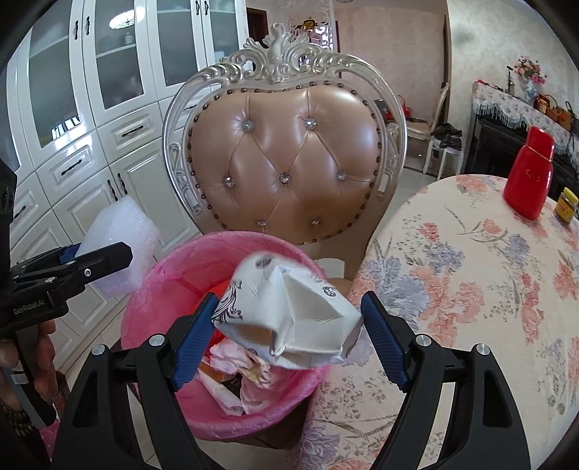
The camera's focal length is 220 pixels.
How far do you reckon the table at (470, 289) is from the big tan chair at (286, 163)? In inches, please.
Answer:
Approx. 15.6 inches.
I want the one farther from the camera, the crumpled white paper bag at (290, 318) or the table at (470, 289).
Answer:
The table.
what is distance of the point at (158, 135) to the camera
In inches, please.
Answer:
Approx. 38.5 inches.
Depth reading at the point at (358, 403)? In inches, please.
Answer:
Approx. 6.2 inches.
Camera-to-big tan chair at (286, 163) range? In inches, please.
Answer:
Approx. 17.0 inches.
